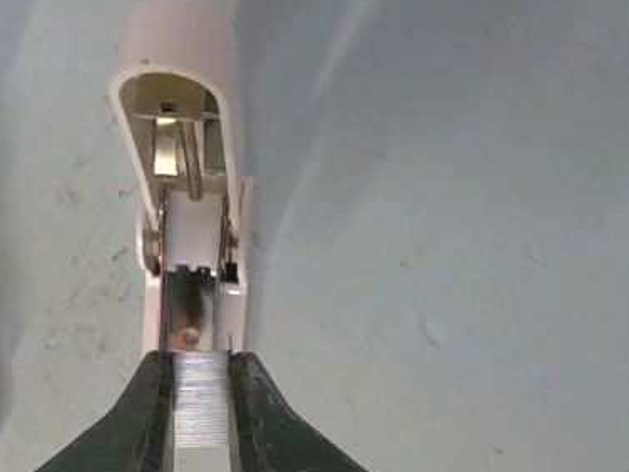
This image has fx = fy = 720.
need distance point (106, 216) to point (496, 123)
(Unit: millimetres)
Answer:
around 105 millimetres
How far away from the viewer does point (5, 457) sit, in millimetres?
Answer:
around 199 millimetres
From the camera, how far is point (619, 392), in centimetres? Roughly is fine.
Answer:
around 20 centimetres
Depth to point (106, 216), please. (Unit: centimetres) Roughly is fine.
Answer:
around 19 centimetres
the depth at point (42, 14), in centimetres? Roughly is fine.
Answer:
around 19 centimetres
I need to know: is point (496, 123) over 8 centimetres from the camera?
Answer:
yes
